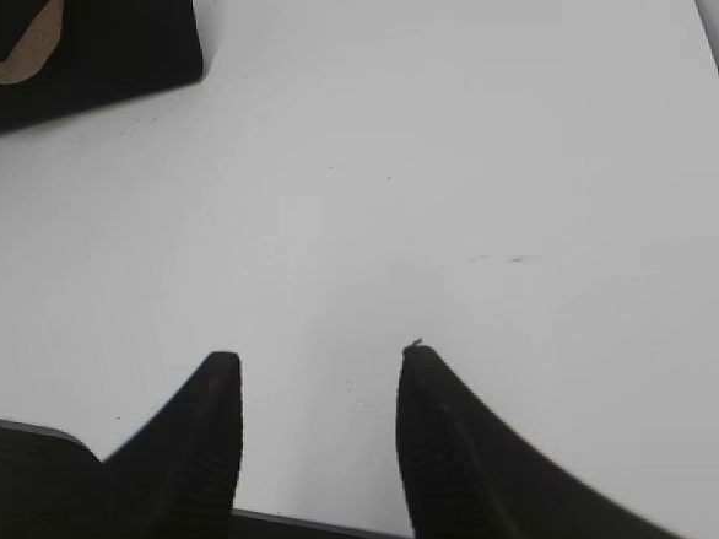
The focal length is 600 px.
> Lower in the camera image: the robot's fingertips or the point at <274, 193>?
the robot's fingertips
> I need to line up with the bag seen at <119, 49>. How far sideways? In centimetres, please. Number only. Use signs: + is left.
+13.7
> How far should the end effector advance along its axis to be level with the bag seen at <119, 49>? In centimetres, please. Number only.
35.9
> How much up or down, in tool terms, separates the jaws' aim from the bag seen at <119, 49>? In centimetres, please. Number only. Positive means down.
-3.9
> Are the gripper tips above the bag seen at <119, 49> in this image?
no
